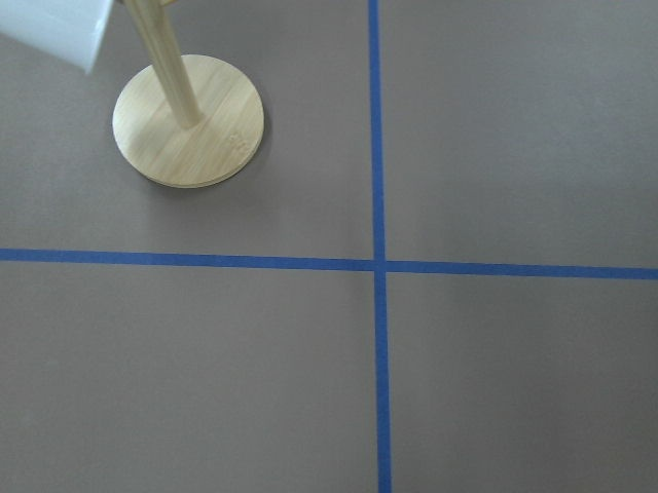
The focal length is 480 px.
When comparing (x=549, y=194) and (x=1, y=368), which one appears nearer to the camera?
(x=1, y=368)

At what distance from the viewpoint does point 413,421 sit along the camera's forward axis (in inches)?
14.85

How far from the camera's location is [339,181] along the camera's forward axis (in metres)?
0.408

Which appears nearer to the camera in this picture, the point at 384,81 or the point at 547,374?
the point at 547,374

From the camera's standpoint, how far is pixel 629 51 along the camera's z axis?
44.3 centimetres

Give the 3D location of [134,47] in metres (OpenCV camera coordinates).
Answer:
(-0.172, -0.178, 0.420)

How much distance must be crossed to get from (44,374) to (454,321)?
1.072 ft

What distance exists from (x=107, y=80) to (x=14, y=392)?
267 mm

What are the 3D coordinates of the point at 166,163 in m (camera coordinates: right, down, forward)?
(-0.136, -0.071, 0.397)

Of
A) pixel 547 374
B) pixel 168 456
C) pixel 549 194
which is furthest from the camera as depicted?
pixel 549 194

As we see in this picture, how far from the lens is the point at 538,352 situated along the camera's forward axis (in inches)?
15.40

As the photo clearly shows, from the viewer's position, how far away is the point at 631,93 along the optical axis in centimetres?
43.5

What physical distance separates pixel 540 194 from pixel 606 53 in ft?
0.509

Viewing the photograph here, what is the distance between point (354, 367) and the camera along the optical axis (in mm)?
382

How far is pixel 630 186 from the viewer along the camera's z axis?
0.420 metres

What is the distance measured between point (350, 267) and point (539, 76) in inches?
9.75

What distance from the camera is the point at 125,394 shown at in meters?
0.370

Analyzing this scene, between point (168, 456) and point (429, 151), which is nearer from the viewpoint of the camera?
point (168, 456)

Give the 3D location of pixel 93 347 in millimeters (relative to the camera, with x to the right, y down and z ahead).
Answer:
(-186, 77, 375)

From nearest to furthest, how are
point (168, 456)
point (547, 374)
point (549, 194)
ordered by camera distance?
point (168, 456) → point (547, 374) → point (549, 194)

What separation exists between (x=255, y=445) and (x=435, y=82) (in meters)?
0.342

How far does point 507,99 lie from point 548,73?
48mm

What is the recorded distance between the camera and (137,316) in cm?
38.1
